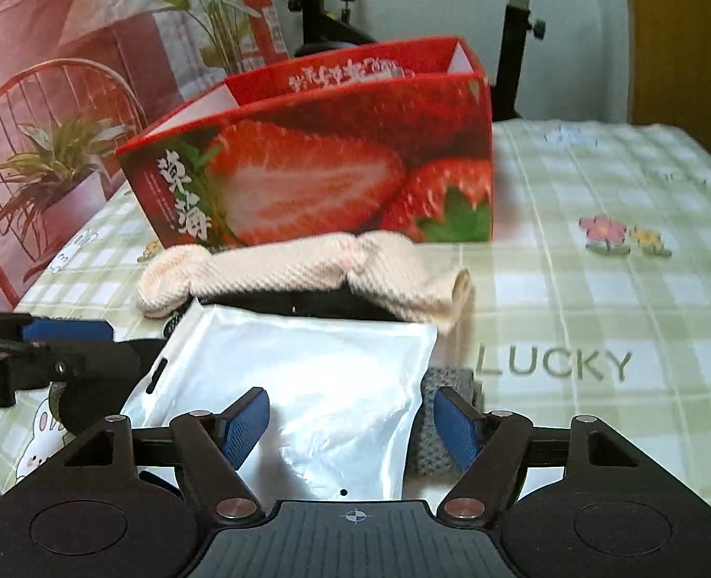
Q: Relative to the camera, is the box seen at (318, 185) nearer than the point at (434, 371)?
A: no
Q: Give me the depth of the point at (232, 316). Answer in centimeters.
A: approx. 19.1 cm
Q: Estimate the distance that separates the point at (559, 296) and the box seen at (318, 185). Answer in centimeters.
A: approx. 18.2 cm
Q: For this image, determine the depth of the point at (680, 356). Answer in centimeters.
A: approx. 16.5 cm
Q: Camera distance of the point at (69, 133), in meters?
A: approx. 0.509 m
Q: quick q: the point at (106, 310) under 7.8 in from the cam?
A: no
